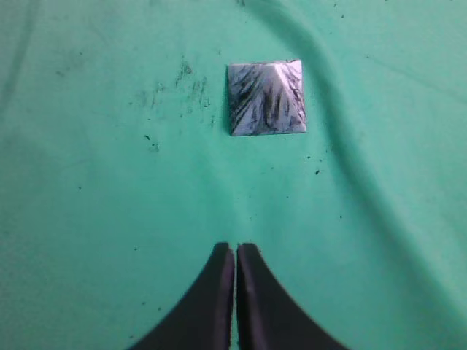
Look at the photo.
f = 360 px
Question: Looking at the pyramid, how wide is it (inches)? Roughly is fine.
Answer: 2in

